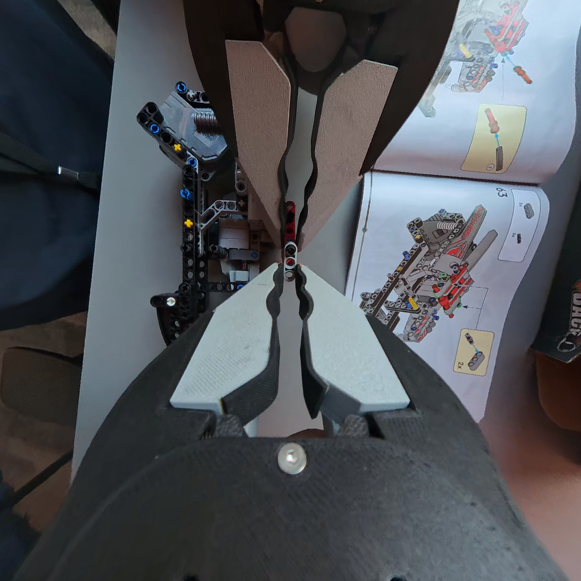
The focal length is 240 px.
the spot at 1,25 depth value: 18.3 centimeters
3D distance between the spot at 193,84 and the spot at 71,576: 26.8 centimeters
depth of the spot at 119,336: 23.1 centimeters
